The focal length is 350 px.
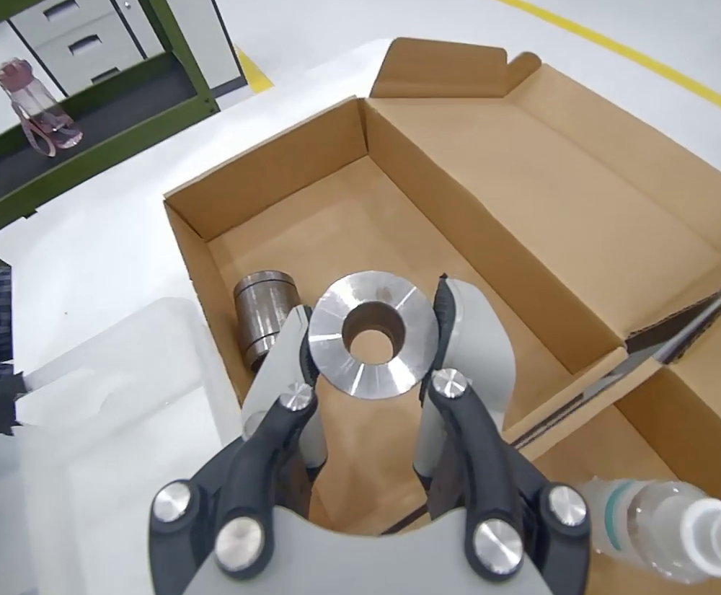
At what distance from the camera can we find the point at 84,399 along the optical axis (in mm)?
250

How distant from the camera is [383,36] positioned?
1741 millimetres

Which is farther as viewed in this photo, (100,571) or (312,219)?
(312,219)

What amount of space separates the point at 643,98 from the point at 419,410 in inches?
66.88

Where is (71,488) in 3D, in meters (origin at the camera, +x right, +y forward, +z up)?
(-0.240, 0.279, -0.158)

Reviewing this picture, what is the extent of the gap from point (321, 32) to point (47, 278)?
2.061 meters

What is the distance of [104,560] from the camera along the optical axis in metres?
0.249

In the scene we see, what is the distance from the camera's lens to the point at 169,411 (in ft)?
0.970

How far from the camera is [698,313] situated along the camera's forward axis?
16.0 centimetres

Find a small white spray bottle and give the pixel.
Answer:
[671, 528]

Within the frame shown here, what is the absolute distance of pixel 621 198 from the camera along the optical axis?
303mm

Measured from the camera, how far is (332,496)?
0.238m

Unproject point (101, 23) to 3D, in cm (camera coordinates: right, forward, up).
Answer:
(-104.1, 135.5, 109.5)

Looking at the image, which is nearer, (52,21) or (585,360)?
(585,360)

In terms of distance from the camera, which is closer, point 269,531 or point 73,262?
point 269,531

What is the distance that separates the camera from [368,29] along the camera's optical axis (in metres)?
1.813

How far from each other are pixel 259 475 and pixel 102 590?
0.299 meters

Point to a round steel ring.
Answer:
[371, 335]

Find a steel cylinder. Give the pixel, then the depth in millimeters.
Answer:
[264,306], 265 millimeters

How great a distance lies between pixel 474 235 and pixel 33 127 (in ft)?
3.686
